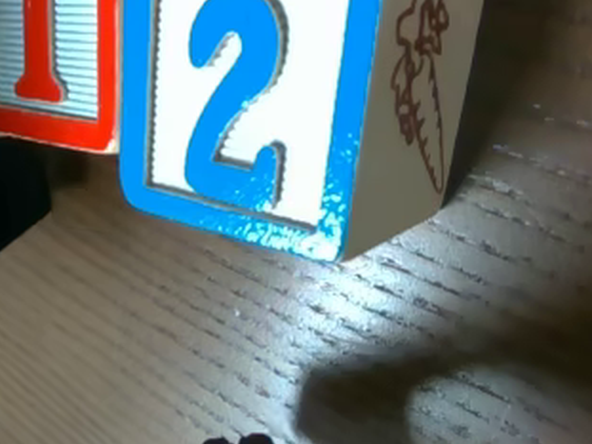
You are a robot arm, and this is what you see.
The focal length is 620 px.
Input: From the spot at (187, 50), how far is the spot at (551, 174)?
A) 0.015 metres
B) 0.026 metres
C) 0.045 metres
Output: C)
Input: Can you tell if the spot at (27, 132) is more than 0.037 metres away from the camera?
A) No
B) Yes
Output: B)
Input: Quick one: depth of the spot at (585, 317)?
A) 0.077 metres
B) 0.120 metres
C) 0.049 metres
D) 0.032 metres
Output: A)
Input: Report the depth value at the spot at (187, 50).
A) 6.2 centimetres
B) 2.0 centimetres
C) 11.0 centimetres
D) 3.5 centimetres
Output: A)
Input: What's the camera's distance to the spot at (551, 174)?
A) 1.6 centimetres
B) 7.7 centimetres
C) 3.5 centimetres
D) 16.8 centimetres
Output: B)
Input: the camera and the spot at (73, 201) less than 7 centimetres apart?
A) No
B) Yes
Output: A)
